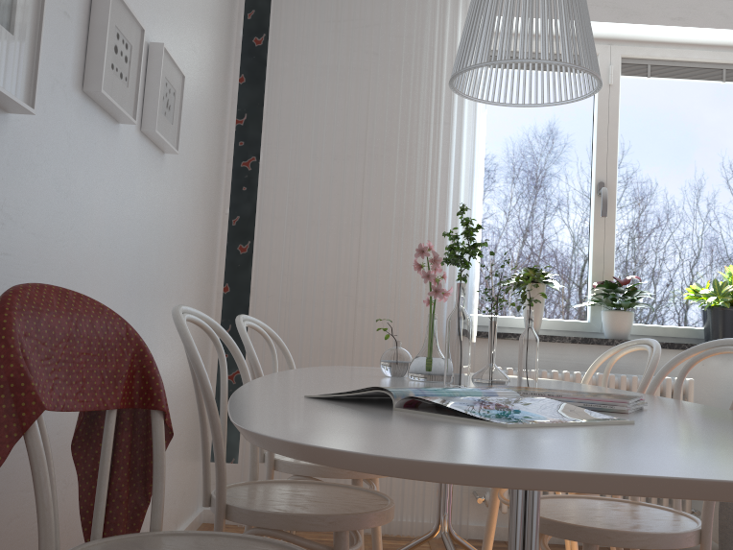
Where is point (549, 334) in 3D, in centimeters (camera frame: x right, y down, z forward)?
(90, 29, 417)

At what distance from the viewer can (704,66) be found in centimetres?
428

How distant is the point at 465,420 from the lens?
1050mm

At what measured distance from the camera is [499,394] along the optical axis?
130 centimetres

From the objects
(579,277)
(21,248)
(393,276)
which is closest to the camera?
(21,248)

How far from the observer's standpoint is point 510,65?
4288 millimetres

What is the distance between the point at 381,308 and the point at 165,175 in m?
1.36

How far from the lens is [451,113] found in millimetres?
3945

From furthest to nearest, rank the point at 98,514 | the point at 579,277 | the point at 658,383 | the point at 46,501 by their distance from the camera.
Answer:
the point at 579,277 → the point at 658,383 → the point at 98,514 → the point at 46,501

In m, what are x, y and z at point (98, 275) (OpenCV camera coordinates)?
(-0.70, 0.00, 2.21)

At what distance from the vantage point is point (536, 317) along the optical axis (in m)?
3.95

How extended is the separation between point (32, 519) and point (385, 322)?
2209 mm

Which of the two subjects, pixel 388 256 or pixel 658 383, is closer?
pixel 658 383

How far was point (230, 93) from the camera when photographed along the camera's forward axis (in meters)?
3.99

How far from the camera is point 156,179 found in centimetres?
274

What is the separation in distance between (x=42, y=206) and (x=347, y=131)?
2281 mm

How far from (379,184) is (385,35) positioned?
27.6 inches

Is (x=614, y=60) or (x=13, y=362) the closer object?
(x=13, y=362)

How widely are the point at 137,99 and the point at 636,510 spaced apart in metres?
1.65

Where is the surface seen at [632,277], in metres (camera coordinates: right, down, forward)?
(1.26, 0.01, 4.01)

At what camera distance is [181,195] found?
3.11 metres

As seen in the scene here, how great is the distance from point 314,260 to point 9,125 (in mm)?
2338

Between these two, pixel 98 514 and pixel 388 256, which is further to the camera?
pixel 388 256
